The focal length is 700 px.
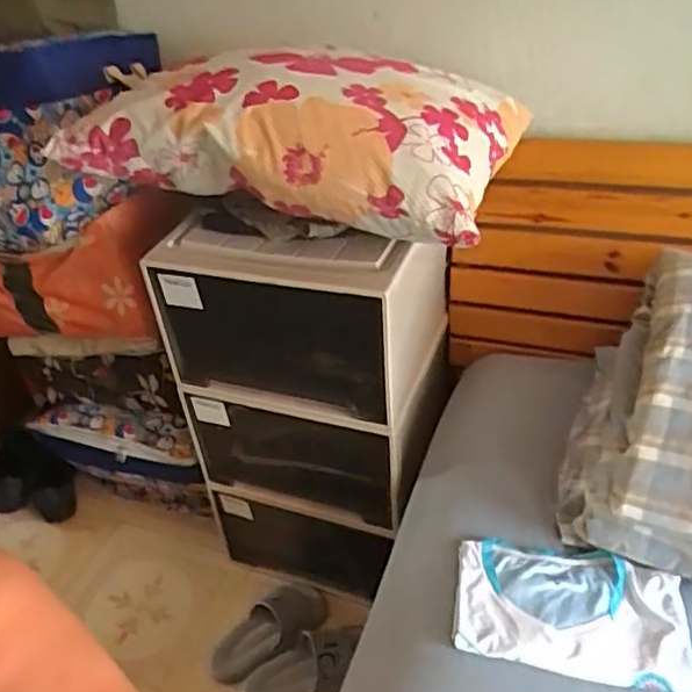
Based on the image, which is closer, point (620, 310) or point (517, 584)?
point (517, 584)

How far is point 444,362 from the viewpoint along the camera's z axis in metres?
1.562

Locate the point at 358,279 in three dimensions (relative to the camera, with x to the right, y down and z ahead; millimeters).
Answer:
(17, -101, 1050)

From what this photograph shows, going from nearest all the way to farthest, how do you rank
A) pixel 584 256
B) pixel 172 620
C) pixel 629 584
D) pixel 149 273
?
pixel 629 584 < pixel 149 273 < pixel 584 256 < pixel 172 620

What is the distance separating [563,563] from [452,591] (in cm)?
16.6

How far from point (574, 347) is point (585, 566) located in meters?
0.465

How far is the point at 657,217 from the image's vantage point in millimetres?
1236

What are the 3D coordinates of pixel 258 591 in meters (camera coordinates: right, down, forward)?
(-0.195, 0.541, 1.524)

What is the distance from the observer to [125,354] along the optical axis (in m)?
1.448

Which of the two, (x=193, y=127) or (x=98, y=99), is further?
(x=98, y=99)

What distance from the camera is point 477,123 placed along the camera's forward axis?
1099 mm

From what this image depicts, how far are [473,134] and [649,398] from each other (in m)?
0.464

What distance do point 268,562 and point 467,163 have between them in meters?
0.988

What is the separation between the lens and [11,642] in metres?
0.340

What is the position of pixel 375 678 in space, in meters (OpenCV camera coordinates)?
(0.040, 0.457, 0.957)

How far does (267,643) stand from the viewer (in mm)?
1441

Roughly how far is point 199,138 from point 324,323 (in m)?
0.333

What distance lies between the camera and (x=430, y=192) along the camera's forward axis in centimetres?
92.5

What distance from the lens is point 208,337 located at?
1.181 m

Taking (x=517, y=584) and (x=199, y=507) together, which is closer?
(x=517, y=584)

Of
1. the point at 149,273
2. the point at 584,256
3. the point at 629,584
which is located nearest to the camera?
the point at 629,584

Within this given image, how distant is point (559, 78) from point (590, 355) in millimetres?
546

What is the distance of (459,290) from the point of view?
141.1 cm
